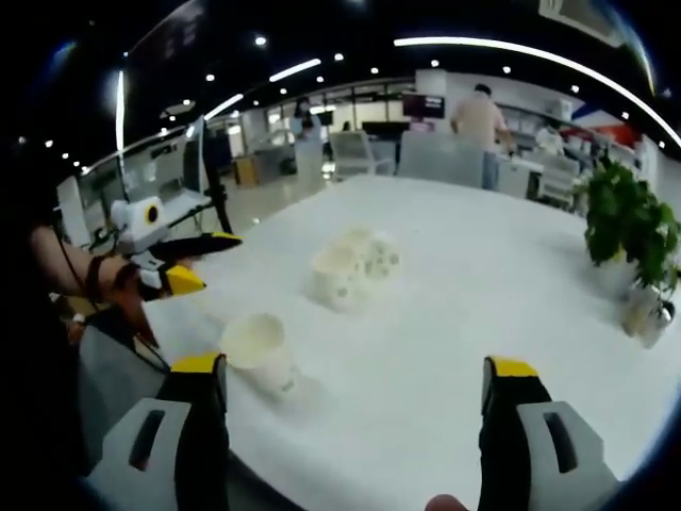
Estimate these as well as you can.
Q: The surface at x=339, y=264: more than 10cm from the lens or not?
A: yes
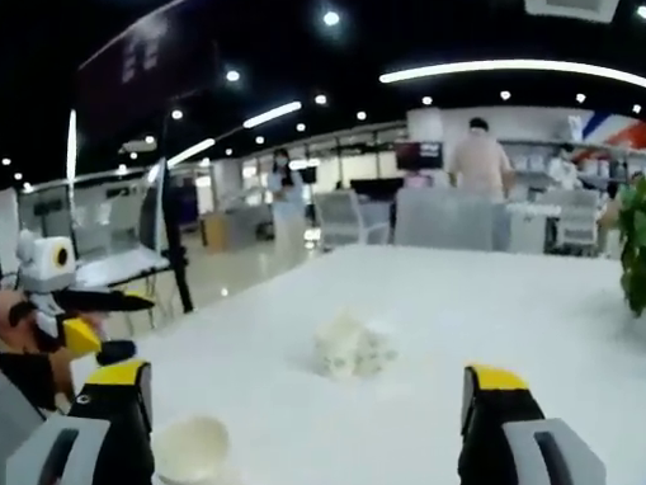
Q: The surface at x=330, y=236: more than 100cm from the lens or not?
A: yes
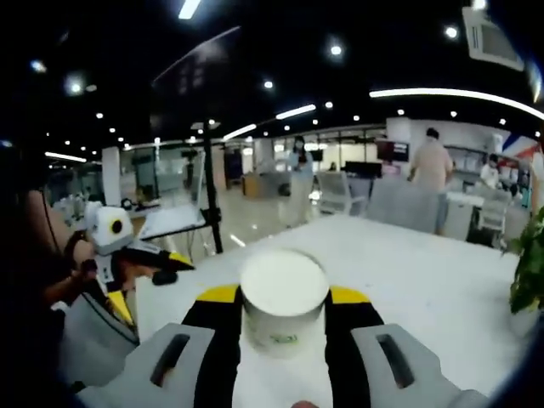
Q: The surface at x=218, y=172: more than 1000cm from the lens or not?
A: no
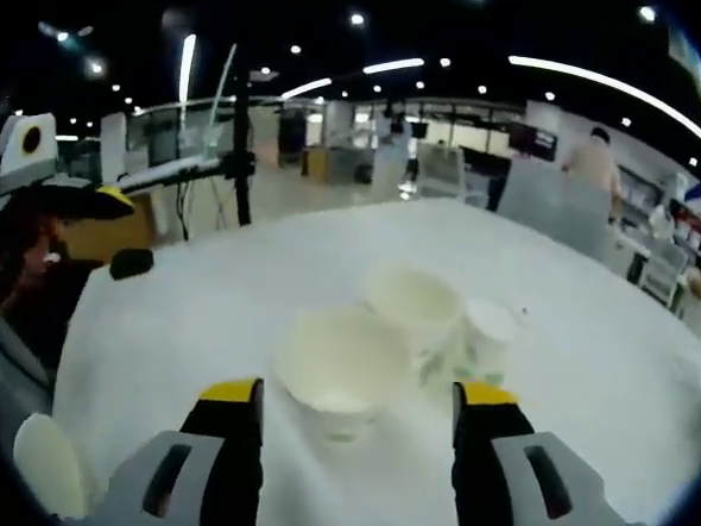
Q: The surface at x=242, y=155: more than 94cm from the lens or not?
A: no
